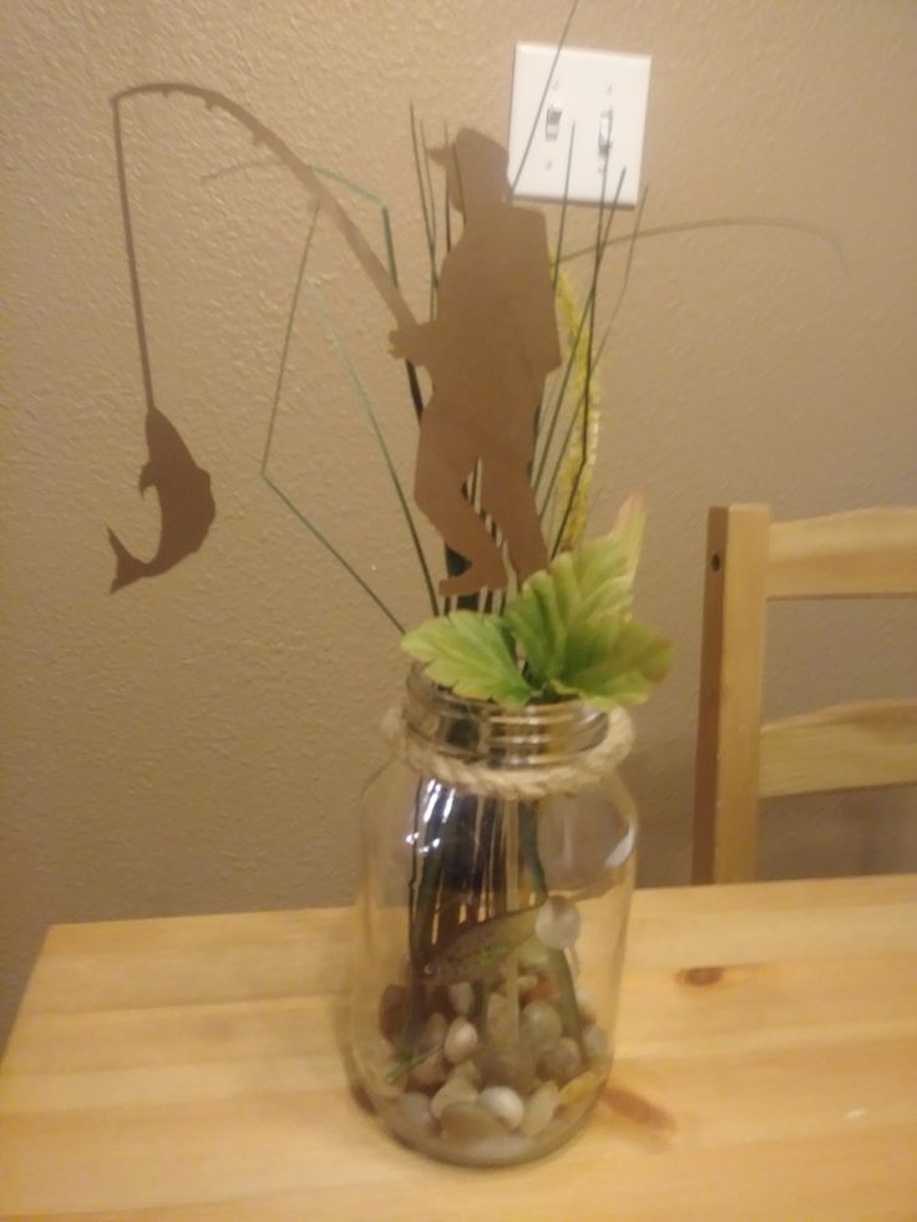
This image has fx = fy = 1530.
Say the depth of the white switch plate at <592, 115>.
It's 125.1 centimeters away.
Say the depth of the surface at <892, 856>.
It's 158.0 centimeters away.
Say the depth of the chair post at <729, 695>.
It's 111.6 centimeters away.
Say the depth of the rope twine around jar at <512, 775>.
It's 74.2 centimeters away.
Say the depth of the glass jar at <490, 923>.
It's 77.1 centimeters away.
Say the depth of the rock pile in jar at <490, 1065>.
It's 78.3 centimeters away.
